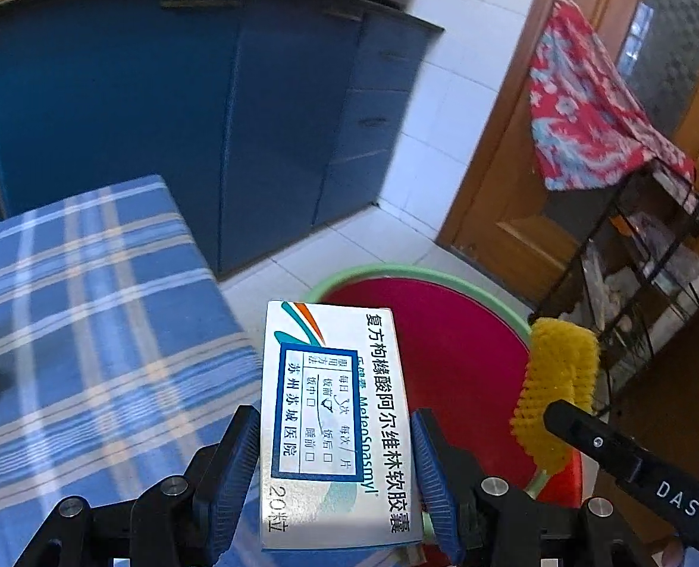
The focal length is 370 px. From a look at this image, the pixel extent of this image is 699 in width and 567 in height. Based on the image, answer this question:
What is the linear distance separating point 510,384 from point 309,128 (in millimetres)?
802

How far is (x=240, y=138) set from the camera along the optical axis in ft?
2.416

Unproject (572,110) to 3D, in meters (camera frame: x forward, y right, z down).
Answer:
(0.834, 0.642, -0.518)

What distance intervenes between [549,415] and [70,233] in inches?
14.85

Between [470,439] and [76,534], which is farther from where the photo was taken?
[470,439]

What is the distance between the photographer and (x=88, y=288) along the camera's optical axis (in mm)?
215

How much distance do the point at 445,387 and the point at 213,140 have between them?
2.071 ft

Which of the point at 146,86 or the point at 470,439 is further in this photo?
the point at 146,86

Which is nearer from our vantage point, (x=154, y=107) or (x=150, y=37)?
(x=150, y=37)

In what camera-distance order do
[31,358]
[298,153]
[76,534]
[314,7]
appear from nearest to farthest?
1. [76,534]
2. [31,358]
3. [314,7]
4. [298,153]

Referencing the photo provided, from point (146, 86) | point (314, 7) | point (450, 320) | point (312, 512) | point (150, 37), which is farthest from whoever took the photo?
point (314, 7)

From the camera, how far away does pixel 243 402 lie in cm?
18.9

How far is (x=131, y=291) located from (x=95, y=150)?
429 millimetres

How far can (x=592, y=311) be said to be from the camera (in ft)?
2.490

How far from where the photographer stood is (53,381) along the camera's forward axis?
0.526 feet

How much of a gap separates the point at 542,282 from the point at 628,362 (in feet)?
1.411

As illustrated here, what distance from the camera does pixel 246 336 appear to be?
0.225 metres

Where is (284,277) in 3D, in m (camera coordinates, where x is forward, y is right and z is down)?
(1.078, -0.192, -0.018)

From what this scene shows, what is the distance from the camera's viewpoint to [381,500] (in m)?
0.095

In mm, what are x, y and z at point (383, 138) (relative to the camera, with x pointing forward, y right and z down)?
(1226, 121, -516)

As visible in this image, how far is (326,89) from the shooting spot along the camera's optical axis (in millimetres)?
847

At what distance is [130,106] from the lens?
0.480m
